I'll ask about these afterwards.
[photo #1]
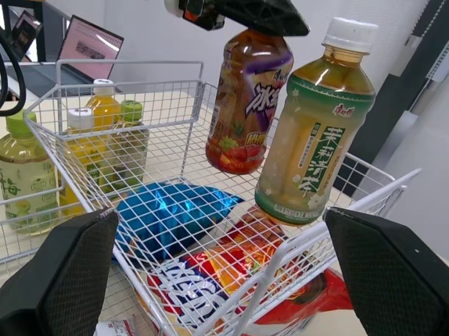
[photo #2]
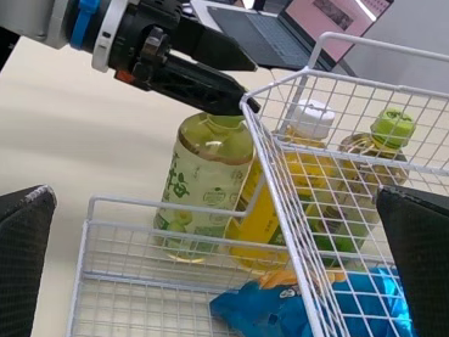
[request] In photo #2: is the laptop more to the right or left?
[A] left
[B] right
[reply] [B]
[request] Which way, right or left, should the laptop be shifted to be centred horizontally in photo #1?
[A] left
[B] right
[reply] [B]
